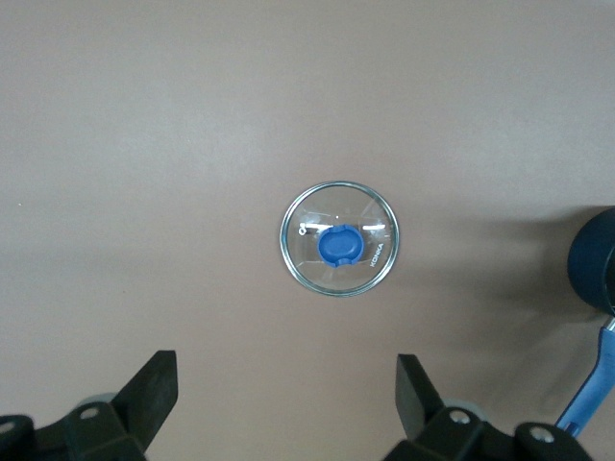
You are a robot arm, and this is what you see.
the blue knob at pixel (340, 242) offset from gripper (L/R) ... 5.0 cm right
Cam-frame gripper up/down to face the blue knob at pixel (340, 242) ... up
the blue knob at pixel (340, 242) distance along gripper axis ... 34.0 cm
